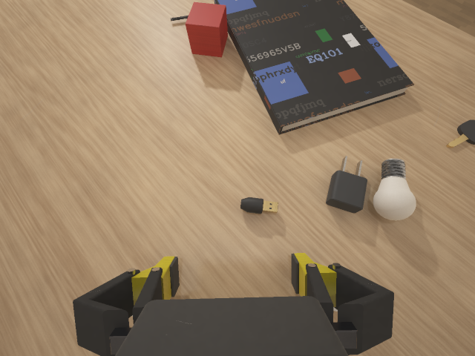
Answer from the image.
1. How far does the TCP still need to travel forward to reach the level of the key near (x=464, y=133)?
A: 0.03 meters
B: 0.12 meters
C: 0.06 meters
C: 0.06 meters
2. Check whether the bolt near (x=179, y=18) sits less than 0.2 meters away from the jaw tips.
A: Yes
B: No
B: No
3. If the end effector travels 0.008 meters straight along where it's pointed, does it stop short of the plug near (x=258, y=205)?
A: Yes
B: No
A: Yes
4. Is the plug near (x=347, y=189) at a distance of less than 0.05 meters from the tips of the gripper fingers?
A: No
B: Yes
A: No
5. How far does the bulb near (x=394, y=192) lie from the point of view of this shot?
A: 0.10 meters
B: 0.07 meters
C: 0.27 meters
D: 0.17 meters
D: 0.17 meters
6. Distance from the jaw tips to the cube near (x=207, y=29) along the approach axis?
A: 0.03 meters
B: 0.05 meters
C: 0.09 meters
C: 0.09 meters
